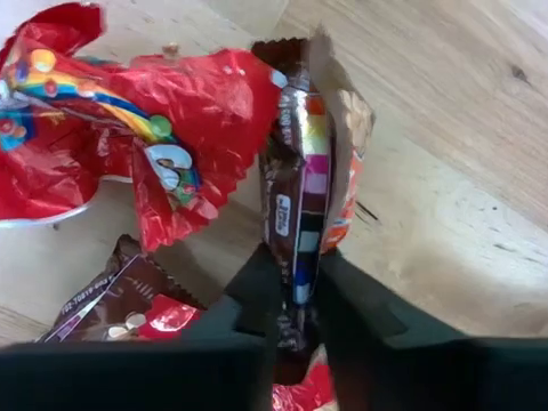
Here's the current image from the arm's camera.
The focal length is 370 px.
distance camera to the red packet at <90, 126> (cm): 8.5
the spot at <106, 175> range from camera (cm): 9.2
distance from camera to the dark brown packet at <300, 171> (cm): 8.1
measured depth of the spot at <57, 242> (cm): 11.9
